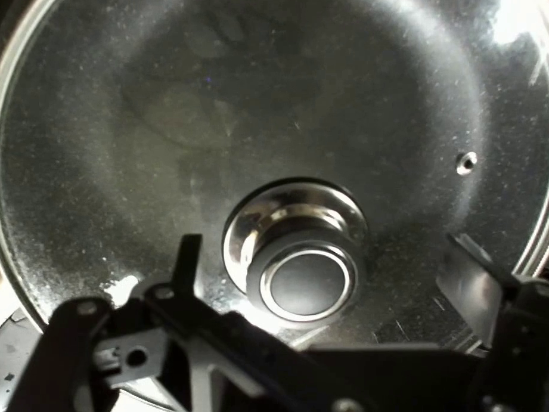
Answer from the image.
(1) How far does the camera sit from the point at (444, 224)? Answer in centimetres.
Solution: Roughly 25 centimetres
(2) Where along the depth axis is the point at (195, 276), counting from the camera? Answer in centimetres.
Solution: Roughly 13 centimetres
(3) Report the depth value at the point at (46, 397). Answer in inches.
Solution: Roughly 3 inches
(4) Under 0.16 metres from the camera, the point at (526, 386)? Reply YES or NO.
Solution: YES
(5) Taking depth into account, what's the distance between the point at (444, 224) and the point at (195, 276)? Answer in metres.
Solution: Roughly 0.17 metres
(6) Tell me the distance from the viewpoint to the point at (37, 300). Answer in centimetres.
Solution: Roughly 20 centimetres
